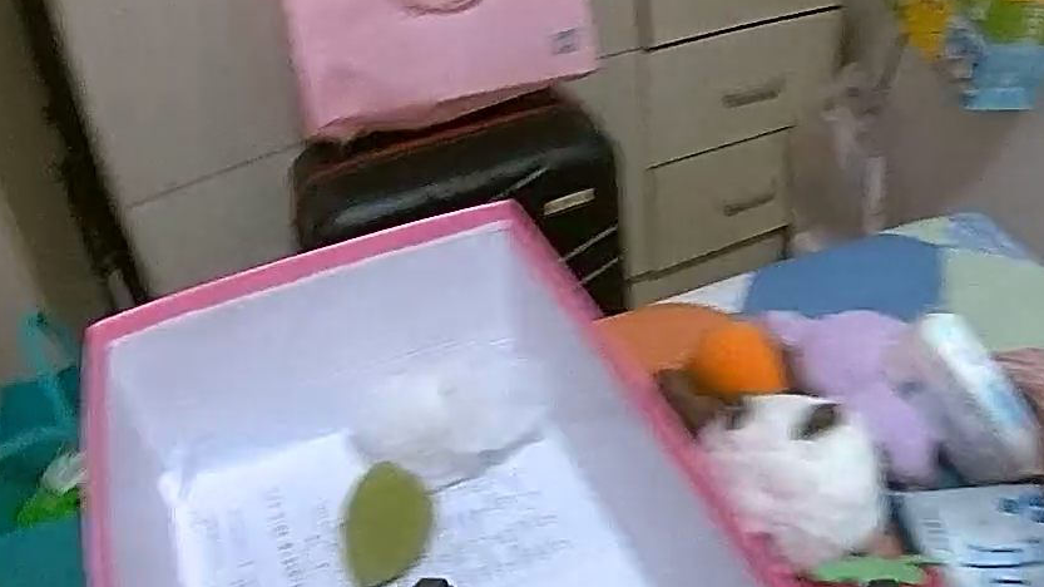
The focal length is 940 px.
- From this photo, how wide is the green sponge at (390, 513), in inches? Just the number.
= 1.6
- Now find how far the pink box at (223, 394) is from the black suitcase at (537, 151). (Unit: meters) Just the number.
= 0.620
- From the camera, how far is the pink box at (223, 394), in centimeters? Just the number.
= 41.7
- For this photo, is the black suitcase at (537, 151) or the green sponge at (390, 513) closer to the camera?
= green sponge
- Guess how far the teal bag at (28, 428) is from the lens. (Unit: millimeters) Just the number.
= 972
